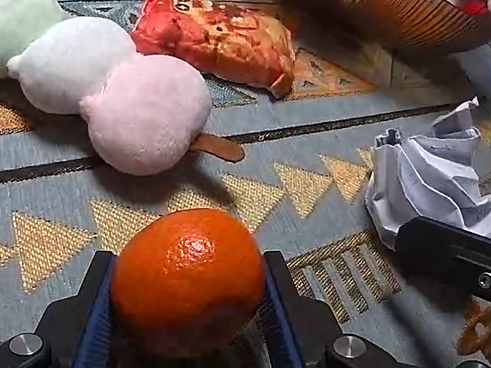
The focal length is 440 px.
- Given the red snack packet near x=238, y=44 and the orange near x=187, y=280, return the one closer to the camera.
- The orange
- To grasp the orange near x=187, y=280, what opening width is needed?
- 3.8 cm
